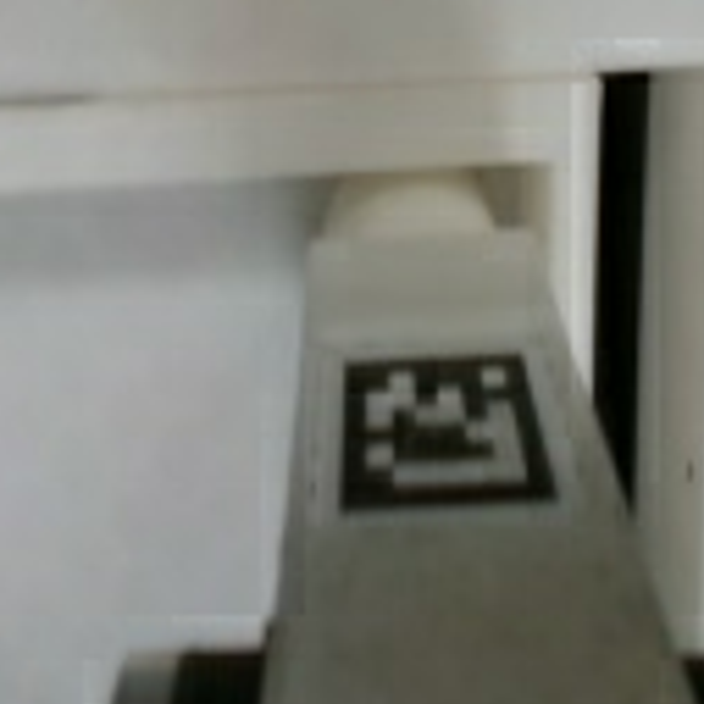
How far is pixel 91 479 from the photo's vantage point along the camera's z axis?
0.16m

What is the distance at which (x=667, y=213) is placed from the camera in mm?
139

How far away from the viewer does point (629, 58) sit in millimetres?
117

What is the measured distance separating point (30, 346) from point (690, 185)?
10.8 cm

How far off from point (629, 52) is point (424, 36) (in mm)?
28

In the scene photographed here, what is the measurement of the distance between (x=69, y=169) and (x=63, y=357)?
0.120 feet

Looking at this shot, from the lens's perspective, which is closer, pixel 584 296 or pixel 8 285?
pixel 584 296

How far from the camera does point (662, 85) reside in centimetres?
14.0

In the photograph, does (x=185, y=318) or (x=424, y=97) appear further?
(x=185, y=318)

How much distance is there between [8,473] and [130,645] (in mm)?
27

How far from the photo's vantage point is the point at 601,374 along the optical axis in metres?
0.16

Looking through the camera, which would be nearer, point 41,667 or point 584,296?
point 584,296

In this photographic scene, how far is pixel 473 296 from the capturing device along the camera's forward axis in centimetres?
9.5

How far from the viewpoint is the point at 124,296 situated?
0.491ft

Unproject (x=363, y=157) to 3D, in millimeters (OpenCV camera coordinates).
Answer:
(2, -15, 119)

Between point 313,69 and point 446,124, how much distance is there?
0.02 metres

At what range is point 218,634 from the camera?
0.16m

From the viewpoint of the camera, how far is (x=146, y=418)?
15.4cm

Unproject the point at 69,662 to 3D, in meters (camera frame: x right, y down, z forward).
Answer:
(-0.050, 0.031, 0.162)

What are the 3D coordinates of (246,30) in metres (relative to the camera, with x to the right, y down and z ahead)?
(-0.014, -0.024, 0.115)

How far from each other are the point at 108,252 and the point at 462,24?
0.216 ft
